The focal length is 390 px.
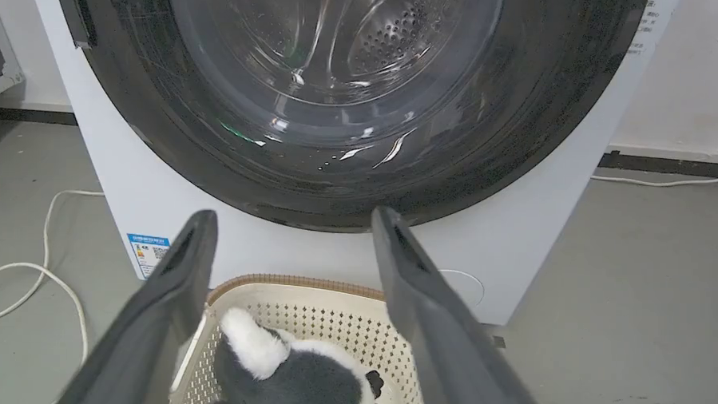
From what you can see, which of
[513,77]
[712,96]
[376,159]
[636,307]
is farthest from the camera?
[712,96]

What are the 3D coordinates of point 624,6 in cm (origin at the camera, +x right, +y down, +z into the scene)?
(20.0, -14.9, 31.3)

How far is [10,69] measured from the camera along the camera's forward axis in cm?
94.5

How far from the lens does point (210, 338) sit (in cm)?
47.6

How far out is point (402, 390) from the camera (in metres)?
0.537

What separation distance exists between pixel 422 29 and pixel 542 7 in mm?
116

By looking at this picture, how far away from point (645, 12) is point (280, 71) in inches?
13.71

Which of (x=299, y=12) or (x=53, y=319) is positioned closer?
(x=299, y=12)

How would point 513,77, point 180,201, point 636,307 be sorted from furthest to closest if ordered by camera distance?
point 636,307 > point 180,201 > point 513,77

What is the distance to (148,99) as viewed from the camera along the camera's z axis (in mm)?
385

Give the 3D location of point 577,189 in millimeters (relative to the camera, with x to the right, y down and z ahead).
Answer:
(245, -14, 472)

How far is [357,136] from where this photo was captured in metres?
0.451

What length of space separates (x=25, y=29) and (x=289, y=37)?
38.75 inches

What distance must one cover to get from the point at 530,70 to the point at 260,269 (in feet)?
1.435

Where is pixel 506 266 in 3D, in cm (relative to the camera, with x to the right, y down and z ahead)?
(19.7, 8.8, 55.7)

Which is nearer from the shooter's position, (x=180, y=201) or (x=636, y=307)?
(x=180, y=201)

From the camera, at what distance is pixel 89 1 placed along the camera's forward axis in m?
0.328

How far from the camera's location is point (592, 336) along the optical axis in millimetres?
682

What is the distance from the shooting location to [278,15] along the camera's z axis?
1.327ft

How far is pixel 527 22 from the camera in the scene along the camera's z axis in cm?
33.4

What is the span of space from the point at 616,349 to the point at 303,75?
64.8 centimetres

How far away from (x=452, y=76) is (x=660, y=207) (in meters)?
0.825

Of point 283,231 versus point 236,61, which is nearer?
point 236,61
